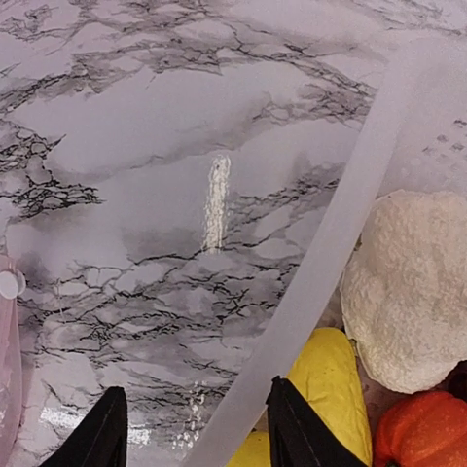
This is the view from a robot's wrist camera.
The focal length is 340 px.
> Image-space vertical direction needed to move the cauliflower onto the white basket at pixel (x=435, y=133): up or down?
up
> Is moving left what the white basket at pixel (x=435, y=133) must do to come in line with the stationary gripper? (yes/no)
Yes
> Up or down: which image direction moves the gripper toward the food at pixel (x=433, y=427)?
down
